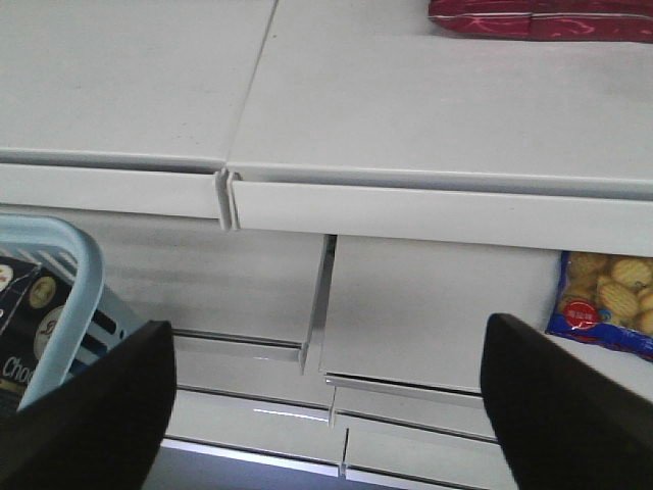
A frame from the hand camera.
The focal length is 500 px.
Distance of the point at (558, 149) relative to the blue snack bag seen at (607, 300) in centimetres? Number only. 30.2
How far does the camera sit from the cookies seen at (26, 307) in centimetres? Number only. 29.5
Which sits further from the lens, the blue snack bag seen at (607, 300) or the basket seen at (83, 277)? blue snack bag
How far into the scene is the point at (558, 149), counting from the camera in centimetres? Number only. 22.3
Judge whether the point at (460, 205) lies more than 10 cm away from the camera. yes
